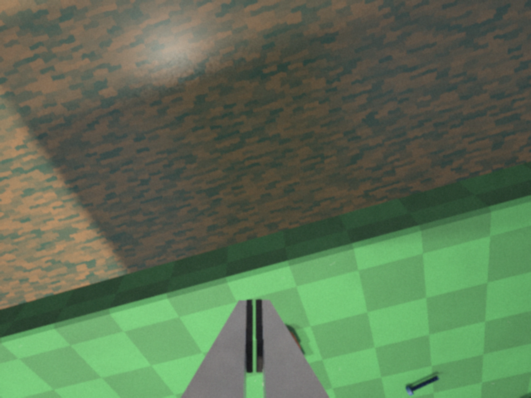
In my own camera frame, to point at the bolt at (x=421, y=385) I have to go down.
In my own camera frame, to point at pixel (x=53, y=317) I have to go down.
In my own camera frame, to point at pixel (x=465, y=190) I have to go up.
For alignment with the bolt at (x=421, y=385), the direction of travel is right.
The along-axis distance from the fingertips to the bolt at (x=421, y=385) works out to 3.1 cm.
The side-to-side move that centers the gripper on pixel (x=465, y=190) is 11.0 cm right.
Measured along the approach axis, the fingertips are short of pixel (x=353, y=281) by 3.5 cm.
